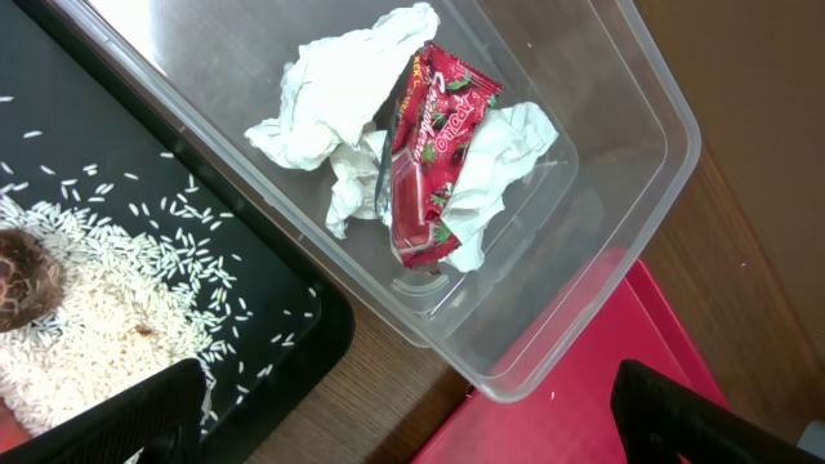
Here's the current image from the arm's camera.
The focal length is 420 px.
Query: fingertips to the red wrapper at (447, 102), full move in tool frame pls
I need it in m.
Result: right by 0.02 m, then up by 0.03 m, then forward by 0.18 m
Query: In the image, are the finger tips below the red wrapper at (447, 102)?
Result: yes
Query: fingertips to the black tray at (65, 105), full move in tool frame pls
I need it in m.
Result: left by 0.17 m, then up by 0.04 m, then forward by 0.14 m
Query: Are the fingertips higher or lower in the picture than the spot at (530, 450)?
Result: higher
